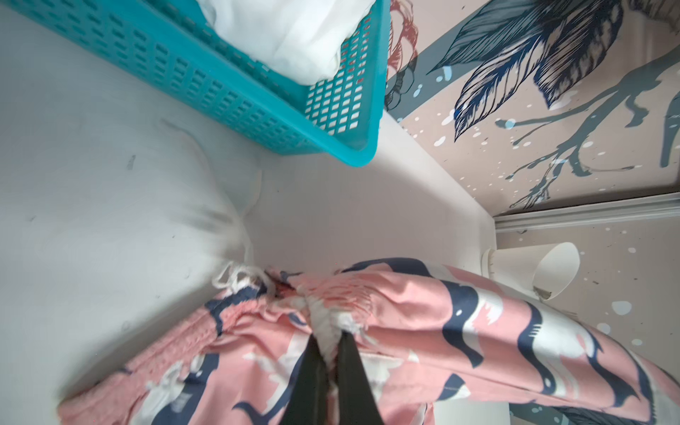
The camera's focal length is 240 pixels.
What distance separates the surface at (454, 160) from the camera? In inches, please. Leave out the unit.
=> 23.0
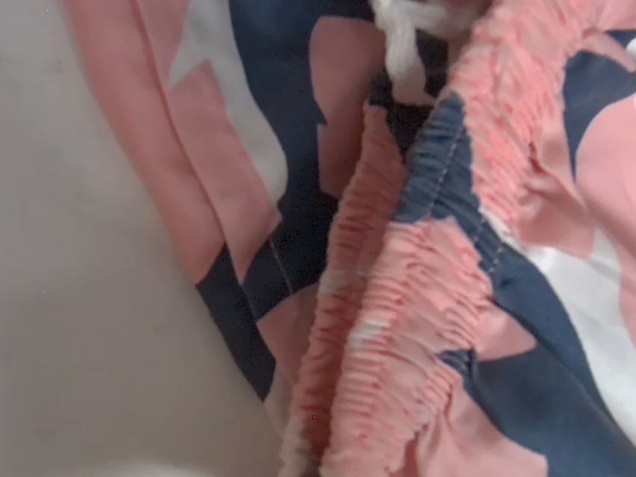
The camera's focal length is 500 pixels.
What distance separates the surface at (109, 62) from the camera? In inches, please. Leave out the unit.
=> 3.9
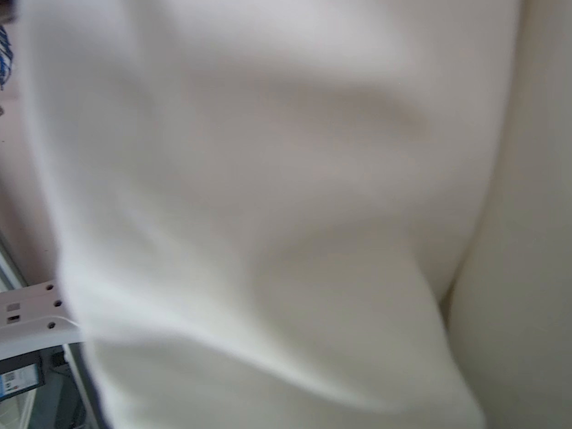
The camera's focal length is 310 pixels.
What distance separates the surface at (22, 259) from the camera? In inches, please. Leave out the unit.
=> 25.6
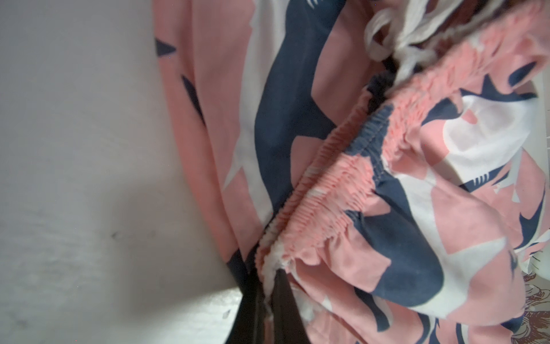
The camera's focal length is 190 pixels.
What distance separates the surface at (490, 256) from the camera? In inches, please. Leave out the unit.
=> 4.1
